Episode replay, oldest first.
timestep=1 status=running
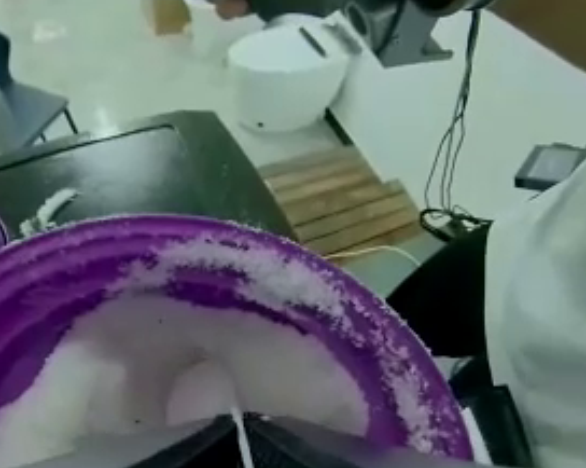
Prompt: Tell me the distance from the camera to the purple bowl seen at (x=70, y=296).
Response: 0.09 metres.

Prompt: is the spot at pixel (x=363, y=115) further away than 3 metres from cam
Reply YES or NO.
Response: NO.

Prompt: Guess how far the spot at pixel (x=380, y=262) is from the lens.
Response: 1.49 metres.

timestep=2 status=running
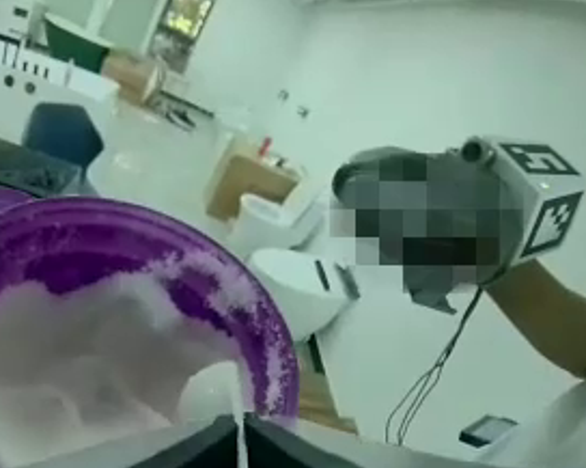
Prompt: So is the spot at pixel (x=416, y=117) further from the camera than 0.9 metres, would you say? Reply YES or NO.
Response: YES.

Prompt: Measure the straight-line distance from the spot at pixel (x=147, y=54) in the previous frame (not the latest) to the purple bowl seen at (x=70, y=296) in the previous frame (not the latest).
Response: 2.53 metres.

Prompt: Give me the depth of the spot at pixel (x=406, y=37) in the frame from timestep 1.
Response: 0.16 metres.

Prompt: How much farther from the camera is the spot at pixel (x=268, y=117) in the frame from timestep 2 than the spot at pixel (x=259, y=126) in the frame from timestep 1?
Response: 2.99 metres.

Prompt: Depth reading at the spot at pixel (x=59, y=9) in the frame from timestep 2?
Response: 3.73 metres.

